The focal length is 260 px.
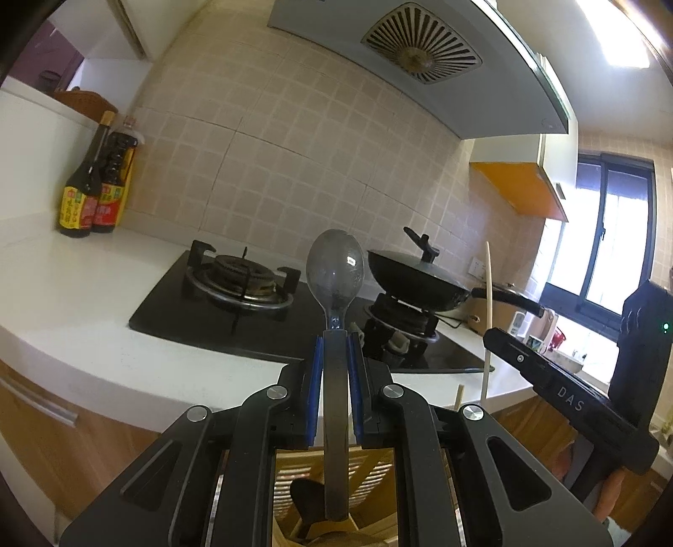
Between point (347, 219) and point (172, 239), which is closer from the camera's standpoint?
point (172, 239)

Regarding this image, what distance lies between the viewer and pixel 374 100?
72.8 cm

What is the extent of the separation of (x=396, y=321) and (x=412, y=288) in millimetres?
98

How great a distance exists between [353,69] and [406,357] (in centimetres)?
88.2

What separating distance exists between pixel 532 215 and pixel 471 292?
106.1 centimetres

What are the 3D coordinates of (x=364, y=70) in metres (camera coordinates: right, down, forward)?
(0.096, -0.719, 0.678)

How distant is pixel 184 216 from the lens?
0.628 meters

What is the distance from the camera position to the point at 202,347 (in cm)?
24.8

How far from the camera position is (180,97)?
0.508m

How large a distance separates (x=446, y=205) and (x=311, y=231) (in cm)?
58.2

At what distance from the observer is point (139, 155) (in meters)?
0.514

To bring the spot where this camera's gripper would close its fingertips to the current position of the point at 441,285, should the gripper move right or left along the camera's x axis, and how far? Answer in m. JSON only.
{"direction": "right", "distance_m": 0.227}

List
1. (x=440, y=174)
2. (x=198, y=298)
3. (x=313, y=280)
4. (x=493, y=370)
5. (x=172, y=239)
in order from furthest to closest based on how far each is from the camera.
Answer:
1. (x=440, y=174)
2. (x=172, y=239)
3. (x=493, y=370)
4. (x=198, y=298)
5. (x=313, y=280)

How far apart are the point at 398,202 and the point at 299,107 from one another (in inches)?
18.54

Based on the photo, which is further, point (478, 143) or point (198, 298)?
point (478, 143)

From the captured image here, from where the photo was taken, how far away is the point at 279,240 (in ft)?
2.494

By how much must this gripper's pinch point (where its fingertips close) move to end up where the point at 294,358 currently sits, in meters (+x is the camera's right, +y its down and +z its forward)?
(-0.052, 0.064, 0.176)

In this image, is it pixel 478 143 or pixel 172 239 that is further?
pixel 478 143

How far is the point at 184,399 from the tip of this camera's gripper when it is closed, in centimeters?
14.3

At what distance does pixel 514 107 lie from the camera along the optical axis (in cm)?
54.1

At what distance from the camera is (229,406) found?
0.608ft

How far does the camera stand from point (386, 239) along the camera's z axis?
902mm

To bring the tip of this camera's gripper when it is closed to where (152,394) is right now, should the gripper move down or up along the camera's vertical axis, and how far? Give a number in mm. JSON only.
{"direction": "down", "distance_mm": 58}

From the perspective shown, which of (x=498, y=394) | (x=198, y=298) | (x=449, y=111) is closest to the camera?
(x=198, y=298)

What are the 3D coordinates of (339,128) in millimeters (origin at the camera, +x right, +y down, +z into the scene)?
(11, -475, 723)

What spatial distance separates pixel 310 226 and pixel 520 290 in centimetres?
112.6

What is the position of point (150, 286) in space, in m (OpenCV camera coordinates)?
(-0.285, 0.012, 0.322)
